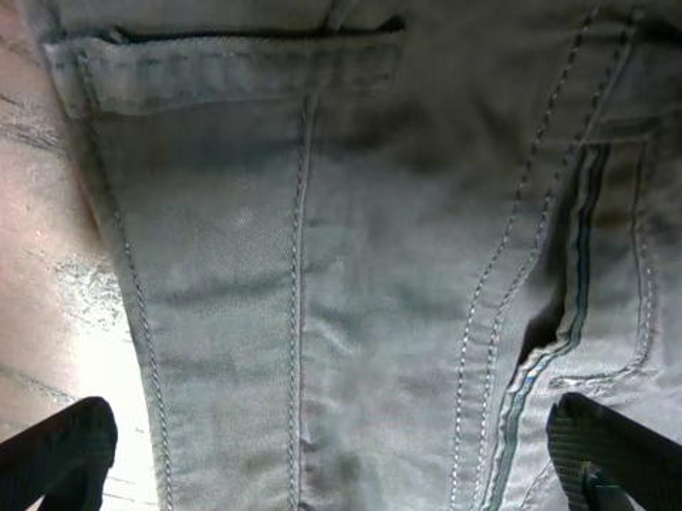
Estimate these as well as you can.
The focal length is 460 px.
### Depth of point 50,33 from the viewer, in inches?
Its depth is about 3.4 inches.

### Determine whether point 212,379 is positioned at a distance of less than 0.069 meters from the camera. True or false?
False.

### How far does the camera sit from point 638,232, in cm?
The depth is 12.2 centimeters.

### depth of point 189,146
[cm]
10.3 centimeters from the camera.

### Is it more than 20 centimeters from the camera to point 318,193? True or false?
False.

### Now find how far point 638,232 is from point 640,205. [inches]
I get 0.3 inches.

